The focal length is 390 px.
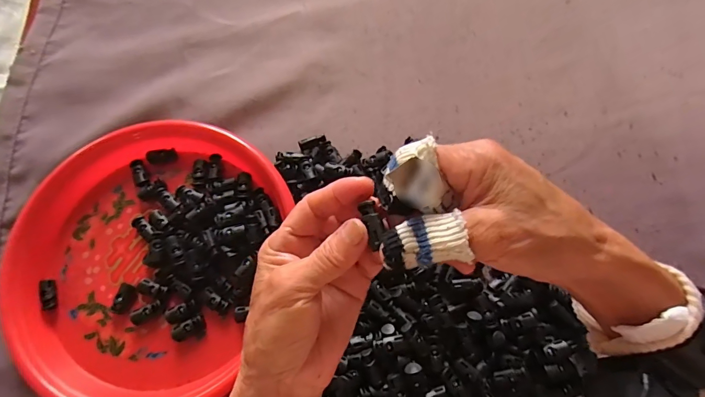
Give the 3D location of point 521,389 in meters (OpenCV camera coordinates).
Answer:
(0.135, 0.153, 0.315)

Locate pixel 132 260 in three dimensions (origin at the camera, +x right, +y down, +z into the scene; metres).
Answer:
(-0.205, 0.058, 0.366)

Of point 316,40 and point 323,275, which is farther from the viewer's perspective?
point 316,40

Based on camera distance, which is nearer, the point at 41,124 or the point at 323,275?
the point at 323,275

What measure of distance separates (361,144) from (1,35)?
17.20 inches

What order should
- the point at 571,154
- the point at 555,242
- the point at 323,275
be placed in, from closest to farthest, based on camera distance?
the point at 555,242
the point at 323,275
the point at 571,154

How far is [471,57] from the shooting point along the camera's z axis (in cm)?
42.2

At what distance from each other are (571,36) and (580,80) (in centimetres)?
5.4

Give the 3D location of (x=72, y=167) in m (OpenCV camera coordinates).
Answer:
(-0.263, -0.029, 0.369)

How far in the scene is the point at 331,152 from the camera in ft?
1.27

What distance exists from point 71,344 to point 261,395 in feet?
0.78

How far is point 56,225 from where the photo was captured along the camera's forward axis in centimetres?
36.7

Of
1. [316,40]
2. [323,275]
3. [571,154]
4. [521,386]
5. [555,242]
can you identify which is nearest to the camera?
[555,242]

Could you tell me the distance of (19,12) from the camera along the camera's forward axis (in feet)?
1.52

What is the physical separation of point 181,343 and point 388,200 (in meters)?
0.25

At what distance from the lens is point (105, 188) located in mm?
391

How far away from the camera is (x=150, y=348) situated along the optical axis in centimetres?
34.6

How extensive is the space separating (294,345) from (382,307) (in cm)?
13.5

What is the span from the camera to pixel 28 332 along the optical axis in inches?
13.22

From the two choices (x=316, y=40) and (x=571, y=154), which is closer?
(x=571, y=154)

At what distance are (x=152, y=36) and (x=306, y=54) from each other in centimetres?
17.8

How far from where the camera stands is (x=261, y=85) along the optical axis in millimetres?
419

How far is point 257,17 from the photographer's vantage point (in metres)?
0.45
